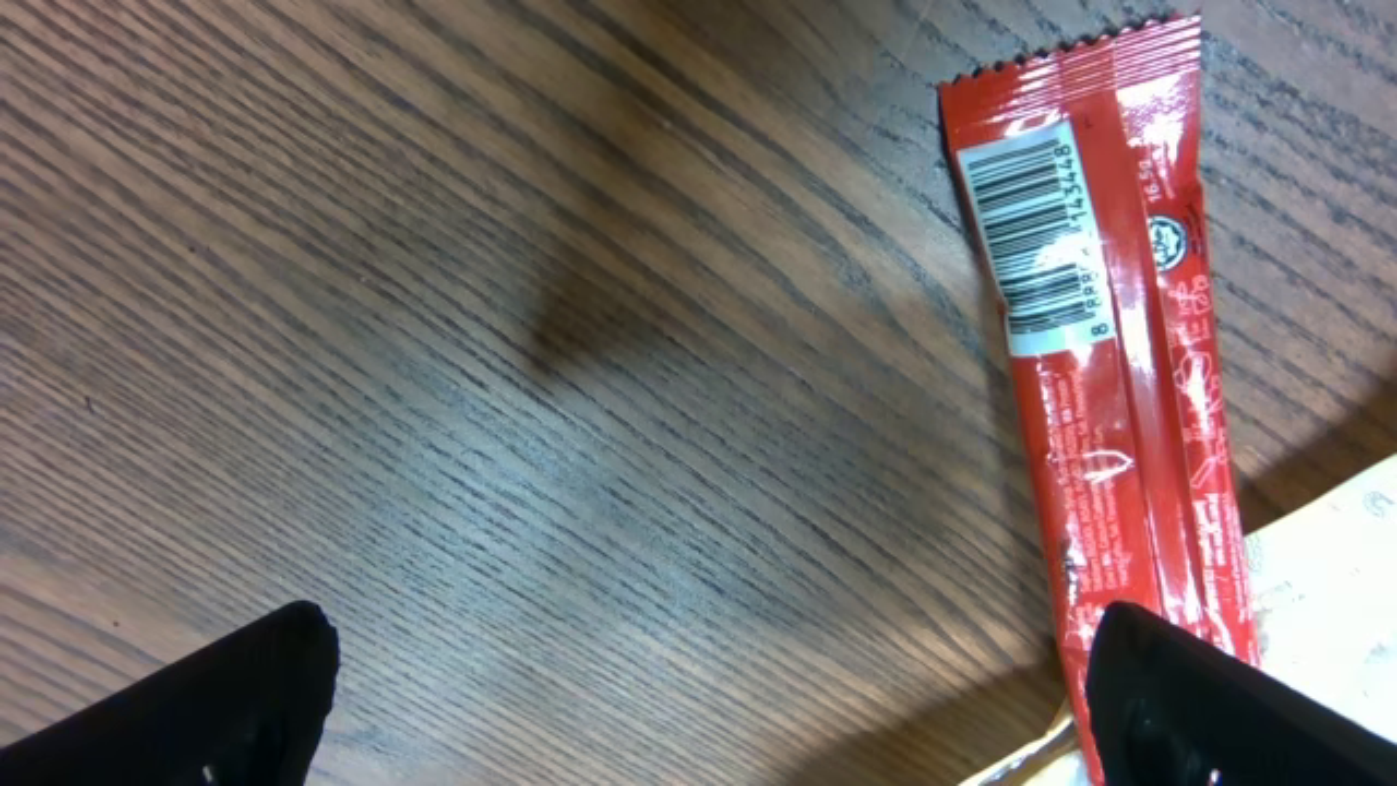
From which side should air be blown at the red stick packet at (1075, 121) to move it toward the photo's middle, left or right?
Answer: right
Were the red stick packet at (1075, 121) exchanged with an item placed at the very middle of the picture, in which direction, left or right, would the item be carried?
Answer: right
